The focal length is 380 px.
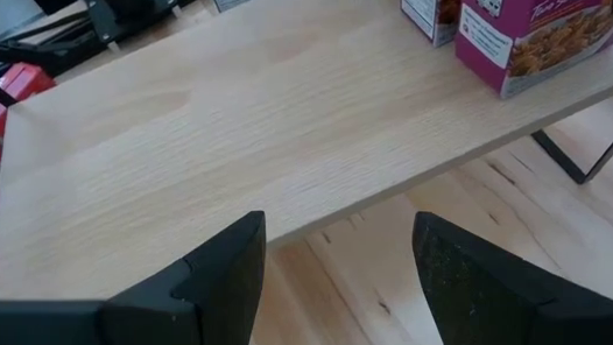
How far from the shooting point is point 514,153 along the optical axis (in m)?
0.346

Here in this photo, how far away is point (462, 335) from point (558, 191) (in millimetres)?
301

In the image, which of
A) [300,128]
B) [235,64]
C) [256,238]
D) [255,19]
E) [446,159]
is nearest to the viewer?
[256,238]

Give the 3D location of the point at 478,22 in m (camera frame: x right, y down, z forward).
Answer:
(0.086, -0.075, 0.186)

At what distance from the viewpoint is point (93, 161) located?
24.2 centimetres

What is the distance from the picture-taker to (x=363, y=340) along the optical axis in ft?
0.962

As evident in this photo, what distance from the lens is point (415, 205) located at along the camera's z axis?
342mm

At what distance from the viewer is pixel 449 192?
34.0cm

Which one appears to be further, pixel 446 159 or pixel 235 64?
pixel 235 64

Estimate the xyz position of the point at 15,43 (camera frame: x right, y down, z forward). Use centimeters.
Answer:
(-40.5, -17.9, 51.6)

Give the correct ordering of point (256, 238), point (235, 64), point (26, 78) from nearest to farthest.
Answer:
point (256, 238) < point (235, 64) < point (26, 78)

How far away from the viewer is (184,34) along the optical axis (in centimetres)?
29.1

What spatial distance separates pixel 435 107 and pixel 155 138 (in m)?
0.170

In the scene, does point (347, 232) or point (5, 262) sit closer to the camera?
point (5, 262)

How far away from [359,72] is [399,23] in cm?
4.8

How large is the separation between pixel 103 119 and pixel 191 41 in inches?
3.39

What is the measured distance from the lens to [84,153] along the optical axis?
0.814ft

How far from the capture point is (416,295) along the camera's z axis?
0.989 ft

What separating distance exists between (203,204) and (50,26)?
23.85 inches

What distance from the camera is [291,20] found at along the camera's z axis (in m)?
0.272

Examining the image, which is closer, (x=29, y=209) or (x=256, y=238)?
(x=256, y=238)

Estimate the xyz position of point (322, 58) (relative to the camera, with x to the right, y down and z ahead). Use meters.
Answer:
(0.010, -0.074, 0.244)

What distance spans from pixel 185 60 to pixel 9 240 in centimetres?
16.1
